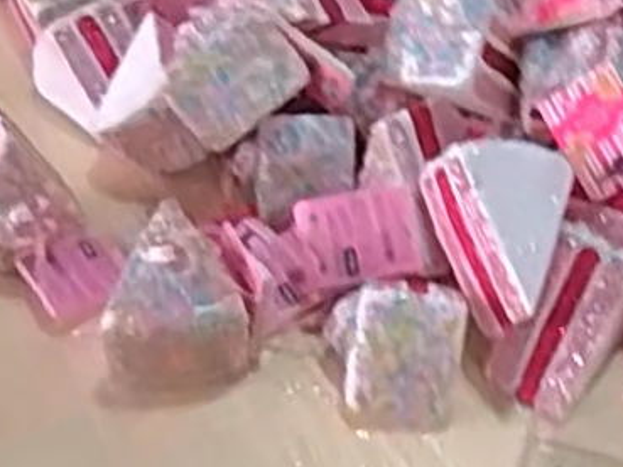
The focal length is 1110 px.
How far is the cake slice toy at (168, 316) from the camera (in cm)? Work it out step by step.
Edge pixels: (172, 203), (172, 403)
True size ≈ 9.9 cm
Size in pixels = 403 - 203 = 200 px
Distance = focal length * true size / size in pixels = 1110 * 9.9 / 200 = 54.9 cm
